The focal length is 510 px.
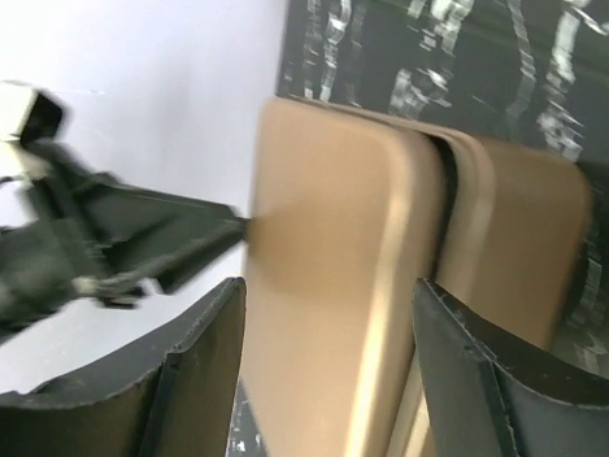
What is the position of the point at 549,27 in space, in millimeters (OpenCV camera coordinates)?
(102, -84, 204)

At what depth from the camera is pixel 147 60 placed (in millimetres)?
499

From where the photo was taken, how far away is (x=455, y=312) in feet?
0.360

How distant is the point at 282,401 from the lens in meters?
0.247

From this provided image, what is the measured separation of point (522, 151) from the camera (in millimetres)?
176

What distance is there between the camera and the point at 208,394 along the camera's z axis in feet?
0.352

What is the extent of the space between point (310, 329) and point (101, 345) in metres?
0.400

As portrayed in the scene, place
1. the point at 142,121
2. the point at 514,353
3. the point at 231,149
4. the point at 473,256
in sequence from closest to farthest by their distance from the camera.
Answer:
the point at 514,353 → the point at 473,256 → the point at 142,121 → the point at 231,149

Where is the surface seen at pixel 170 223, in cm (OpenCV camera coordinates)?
(-7.7, -0.3, 30.0)

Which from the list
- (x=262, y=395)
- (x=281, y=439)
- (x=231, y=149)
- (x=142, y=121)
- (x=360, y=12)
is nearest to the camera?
(x=281, y=439)

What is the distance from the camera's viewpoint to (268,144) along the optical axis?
293mm

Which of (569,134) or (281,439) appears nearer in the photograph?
(569,134)

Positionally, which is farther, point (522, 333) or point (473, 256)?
point (522, 333)

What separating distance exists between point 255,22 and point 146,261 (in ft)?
1.087

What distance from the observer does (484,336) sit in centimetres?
9.5

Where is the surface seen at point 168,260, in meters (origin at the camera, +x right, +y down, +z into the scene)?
(-0.078, 0.018, 0.296)

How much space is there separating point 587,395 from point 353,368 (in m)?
0.122

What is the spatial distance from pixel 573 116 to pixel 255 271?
0.187m

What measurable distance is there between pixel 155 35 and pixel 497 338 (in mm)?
488

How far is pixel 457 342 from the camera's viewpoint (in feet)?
0.310

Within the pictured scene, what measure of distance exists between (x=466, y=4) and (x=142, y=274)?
226 millimetres

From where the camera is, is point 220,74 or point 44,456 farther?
point 220,74

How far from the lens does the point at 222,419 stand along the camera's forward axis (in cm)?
11.9
